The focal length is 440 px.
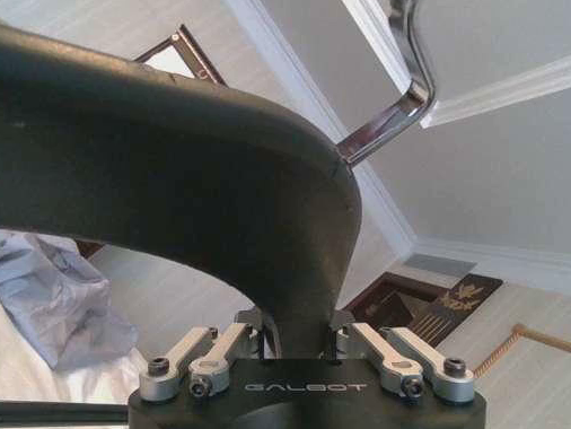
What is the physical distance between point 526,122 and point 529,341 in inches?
40.71

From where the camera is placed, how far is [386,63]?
257.7 cm

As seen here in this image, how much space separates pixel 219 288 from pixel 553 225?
2114mm

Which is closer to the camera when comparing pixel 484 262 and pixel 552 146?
pixel 552 146

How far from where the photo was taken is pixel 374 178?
3.575 metres

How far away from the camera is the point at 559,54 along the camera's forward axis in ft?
6.117

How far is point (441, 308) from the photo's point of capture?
273.2cm

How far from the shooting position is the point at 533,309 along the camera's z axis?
2.296 meters

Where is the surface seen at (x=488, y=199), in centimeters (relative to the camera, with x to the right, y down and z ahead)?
(119.6, -9.0, 265.5)

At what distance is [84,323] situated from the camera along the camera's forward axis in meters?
0.902

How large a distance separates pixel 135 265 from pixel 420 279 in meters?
2.034

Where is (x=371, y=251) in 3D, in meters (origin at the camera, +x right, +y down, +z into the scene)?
(0.698, 0.300, 3.627)

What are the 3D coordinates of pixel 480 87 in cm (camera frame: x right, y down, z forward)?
(99.9, -65.4, 230.8)

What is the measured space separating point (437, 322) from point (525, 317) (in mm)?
501

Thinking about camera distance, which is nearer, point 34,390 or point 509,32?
point 34,390

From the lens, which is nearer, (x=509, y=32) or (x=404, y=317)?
(x=509, y=32)

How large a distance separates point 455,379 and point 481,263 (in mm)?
3050

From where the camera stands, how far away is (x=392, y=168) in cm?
329.8

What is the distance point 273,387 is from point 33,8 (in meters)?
3.501

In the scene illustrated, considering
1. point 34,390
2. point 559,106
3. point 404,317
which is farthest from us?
point 404,317

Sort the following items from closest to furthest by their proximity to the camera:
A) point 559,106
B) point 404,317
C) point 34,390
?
1. point 34,390
2. point 559,106
3. point 404,317

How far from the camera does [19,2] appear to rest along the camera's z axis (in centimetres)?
282.9

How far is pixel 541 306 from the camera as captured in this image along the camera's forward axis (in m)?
2.279
